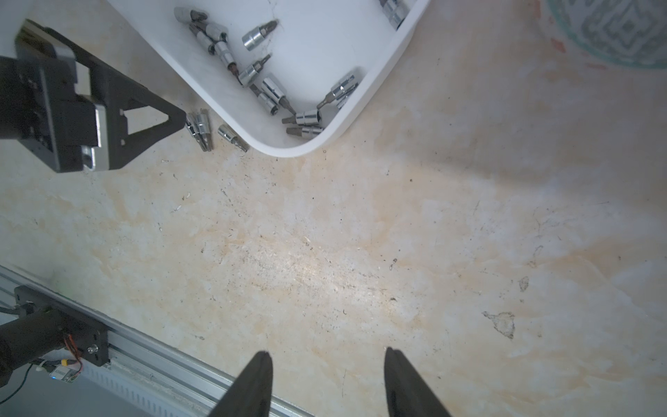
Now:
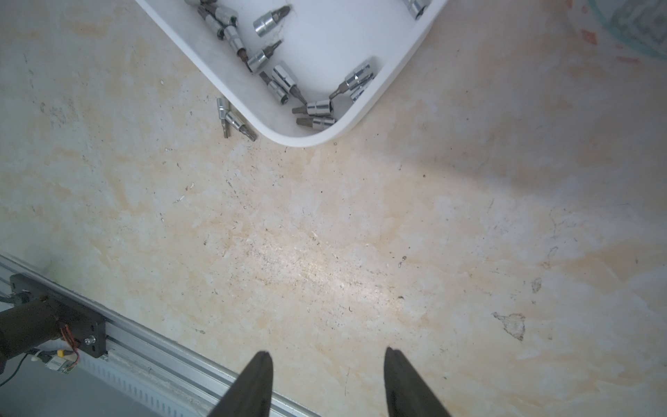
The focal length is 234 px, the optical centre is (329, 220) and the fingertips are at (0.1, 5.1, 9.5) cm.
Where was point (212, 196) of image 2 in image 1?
[207, 205]
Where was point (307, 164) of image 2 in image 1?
[298, 172]
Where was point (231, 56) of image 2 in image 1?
[222, 70]
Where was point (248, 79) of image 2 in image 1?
[239, 92]
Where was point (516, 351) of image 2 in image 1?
[507, 349]
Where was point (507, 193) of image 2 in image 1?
[491, 194]
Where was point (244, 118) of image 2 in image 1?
[235, 131]
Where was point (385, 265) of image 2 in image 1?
[377, 268]
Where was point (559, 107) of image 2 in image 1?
[538, 111]
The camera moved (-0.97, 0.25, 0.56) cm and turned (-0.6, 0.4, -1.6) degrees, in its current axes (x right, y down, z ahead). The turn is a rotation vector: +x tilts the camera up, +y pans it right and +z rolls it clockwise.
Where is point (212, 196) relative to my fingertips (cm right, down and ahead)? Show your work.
Match in image 1: (207, 205)
Lens distortion: small
Corrected for the turn = (207, 205) rotated by (0.6, -0.4, 1.6) degrees = (205, 199)
Disparity in x = 205 - 212 = -7 px, too small to triangulate
Depth ≈ 26.4 cm
Right of the camera ≈ -13.2 cm
Down from the camera ≈ -2.5 cm
Offset = (right, down, depth) - fingertips = (-13.2, -2.5, 26.4) - (0.1, 5.1, 9.5) = (-13.3, -7.6, 16.9) cm
Is that point where the fingertips would close? no
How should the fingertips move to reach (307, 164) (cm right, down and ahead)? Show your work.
Match in image 1: (298, 172)
Lens distortion: small
Corrected for the turn = (298, 172) rotated by (0.6, -0.4, 1.6) degrees = (298, 169)
Disparity in x = 298 - 307 = -9 px, too small to triangulate
Depth ≈ 22.3 cm
Right of the camera ≈ -2.0 cm
Down from the camera ≈ -5.0 cm
Offset = (right, down, depth) - fingertips = (-2.0, -5.0, 22.3) - (0.1, 5.1, 9.5) = (-2.1, -10.1, 12.8) cm
Is that point where the fingertips would close? no
